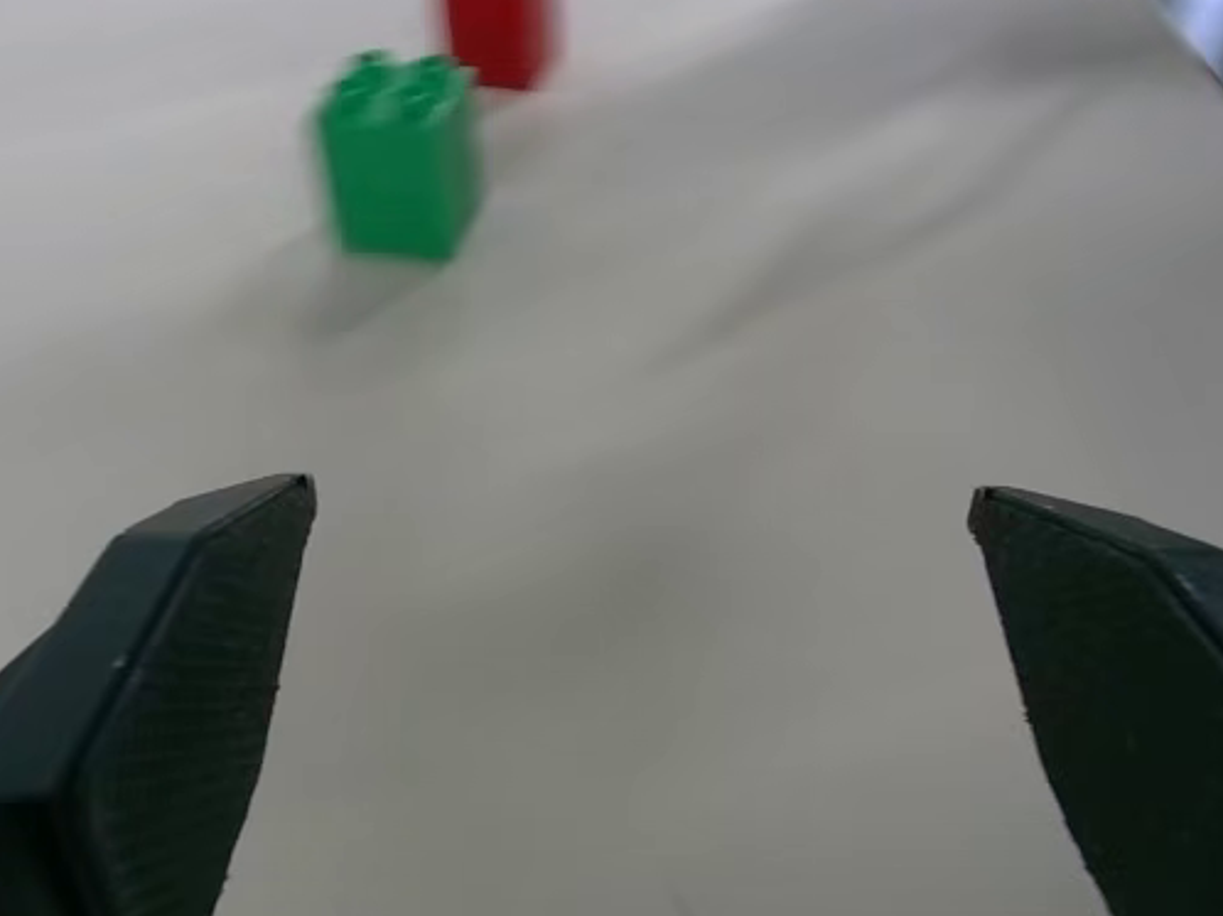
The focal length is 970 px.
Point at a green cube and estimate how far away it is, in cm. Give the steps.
Position in the image: (394, 128)
Edges: (395, 62), (395, 254)
Apparent size = 254 - 62 = 192 px
Real size ~ 4.8 cm
Depth = focal length * real size / apparent size = 970 * 4.8 / 192 = 24.2 cm
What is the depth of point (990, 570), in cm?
10.0
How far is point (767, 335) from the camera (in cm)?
23.5
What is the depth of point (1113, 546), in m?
0.078
